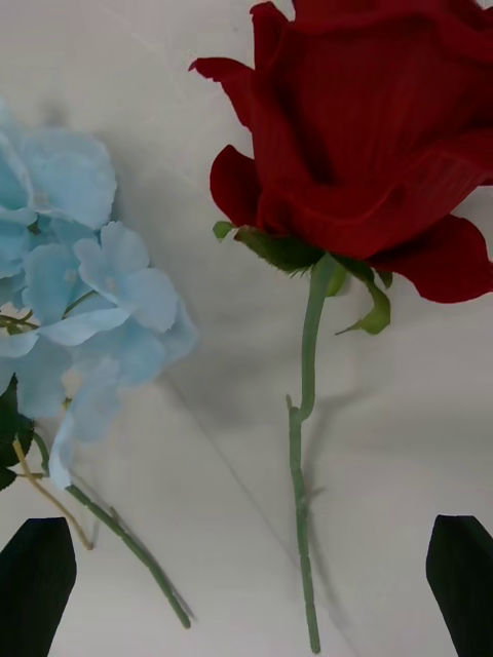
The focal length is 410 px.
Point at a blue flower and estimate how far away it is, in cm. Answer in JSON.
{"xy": [120, 268], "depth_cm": 15.7}
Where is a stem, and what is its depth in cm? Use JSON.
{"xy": [295, 448], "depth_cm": 19.6}
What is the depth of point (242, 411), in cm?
19.9
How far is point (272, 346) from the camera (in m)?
0.176
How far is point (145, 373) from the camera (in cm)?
17.8
